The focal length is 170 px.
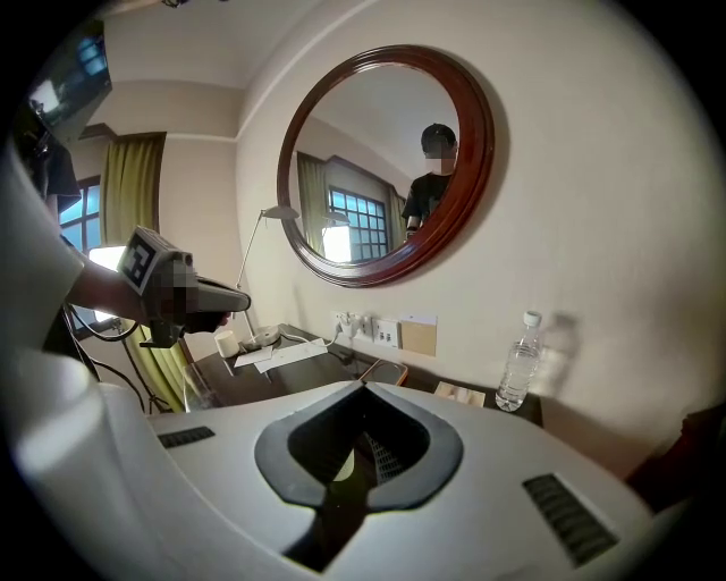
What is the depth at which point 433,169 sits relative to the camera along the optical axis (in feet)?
1.025

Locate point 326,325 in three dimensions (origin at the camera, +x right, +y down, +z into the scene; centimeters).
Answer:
(-16.5, 13.1, 69.0)

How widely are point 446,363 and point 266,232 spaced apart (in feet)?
3.400

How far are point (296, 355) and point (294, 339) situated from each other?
0.469 feet

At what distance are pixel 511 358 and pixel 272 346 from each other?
0.802m

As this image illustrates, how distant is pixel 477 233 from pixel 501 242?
0.054 meters

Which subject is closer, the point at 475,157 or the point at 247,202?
the point at 475,157

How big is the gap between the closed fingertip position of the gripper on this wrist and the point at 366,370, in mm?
426

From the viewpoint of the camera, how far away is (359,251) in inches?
19.43

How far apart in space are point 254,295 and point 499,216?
1.466 meters

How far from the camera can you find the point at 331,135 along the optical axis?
441mm

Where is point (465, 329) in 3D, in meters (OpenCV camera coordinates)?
(0.235, 0.085, 0.366)

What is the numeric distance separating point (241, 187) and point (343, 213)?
1.117m

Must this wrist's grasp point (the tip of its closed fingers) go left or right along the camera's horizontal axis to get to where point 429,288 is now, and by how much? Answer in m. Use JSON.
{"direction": "right", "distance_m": 0.160}

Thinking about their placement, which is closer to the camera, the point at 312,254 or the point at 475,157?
the point at 475,157

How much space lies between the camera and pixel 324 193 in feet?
1.731

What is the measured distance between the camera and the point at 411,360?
1.570 ft

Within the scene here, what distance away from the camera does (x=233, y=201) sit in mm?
1044

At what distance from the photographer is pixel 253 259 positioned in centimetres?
104.6

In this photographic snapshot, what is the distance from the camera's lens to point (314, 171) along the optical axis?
533 millimetres

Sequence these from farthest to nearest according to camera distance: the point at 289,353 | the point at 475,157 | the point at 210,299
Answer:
the point at 289,353, the point at 475,157, the point at 210,299

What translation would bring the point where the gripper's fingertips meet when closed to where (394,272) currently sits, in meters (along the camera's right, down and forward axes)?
(0.077, -0.104, 0.313)

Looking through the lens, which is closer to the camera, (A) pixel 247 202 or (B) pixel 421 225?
(B) pixel 421 225

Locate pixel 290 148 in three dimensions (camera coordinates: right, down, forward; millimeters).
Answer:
(-320, -623, 566)

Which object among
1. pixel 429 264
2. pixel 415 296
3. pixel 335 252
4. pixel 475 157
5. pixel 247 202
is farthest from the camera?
pixel 247 202

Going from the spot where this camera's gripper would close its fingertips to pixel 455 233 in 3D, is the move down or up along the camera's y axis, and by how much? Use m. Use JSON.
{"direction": "up", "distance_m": 0.177}

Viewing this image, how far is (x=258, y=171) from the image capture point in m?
0.791
